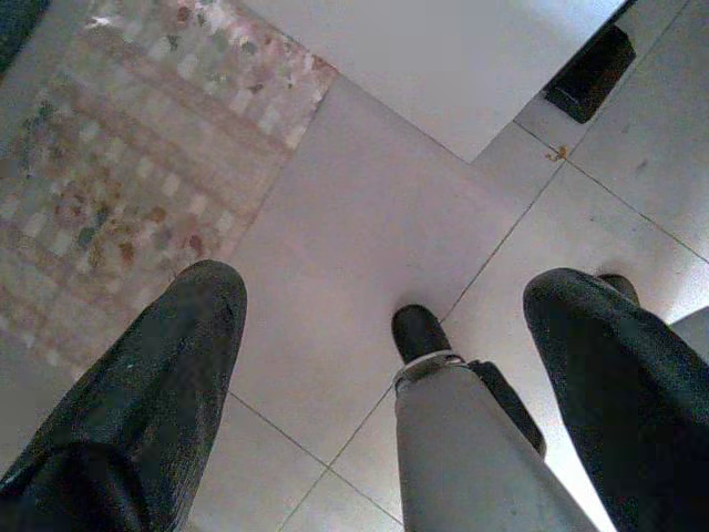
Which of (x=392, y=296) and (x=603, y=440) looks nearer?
(x=603, y=440)

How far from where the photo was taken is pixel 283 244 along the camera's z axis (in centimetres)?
67.6

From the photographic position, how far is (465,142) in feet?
1.894

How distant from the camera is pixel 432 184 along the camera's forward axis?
2.143 feet

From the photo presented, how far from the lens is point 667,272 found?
0.638m

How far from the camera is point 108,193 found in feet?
2.279

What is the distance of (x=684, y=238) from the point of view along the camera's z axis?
2.085ft

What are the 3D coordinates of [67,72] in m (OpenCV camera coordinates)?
(-0.448, -0.295, 0.694)

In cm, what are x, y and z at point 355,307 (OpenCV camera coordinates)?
(-0.4, 6.4, 67.2)

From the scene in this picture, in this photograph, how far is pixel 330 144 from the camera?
66.2 cm

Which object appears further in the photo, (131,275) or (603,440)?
(131,275)

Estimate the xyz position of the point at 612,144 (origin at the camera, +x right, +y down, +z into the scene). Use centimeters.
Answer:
(35.9, -16.9, 63.5)

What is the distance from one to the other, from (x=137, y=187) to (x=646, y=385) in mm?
743

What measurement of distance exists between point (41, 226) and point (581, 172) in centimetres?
81.8

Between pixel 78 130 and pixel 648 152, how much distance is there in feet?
2.772

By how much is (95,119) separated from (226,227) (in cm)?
26.6

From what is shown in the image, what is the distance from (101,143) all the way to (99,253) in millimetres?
169

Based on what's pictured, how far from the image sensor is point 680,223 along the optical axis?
0.635m

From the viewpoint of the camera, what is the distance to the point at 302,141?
26.20 inches

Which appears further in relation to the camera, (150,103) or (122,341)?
(150,103)

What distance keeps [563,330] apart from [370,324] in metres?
0.588
